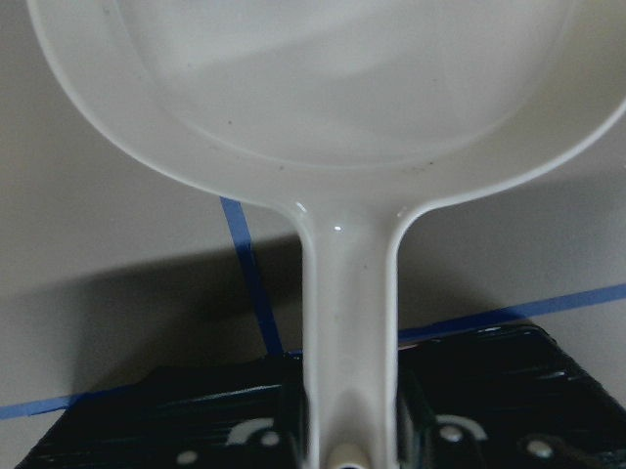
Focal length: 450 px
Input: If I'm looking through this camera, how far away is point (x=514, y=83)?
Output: 19.3 centimetres, roughly.
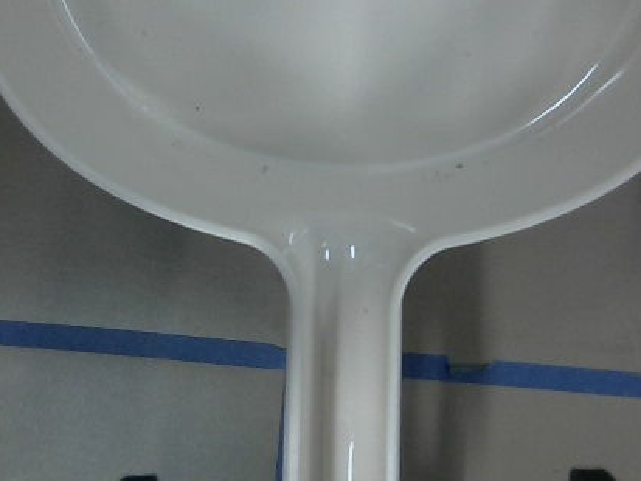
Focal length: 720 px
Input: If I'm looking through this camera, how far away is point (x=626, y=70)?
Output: 22.9 centimetres, roughly.
